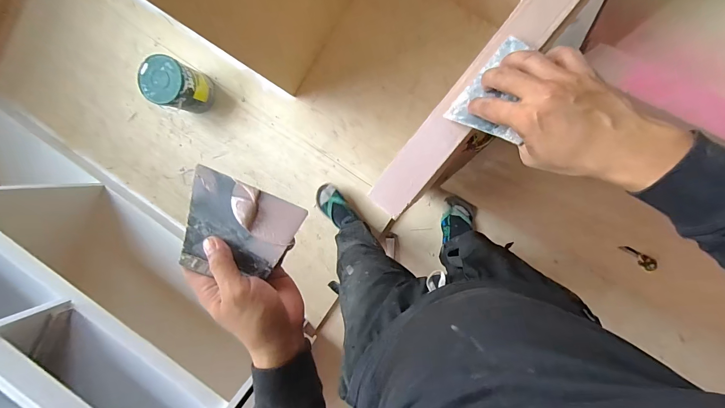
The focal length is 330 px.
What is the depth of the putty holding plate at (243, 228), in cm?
31.9
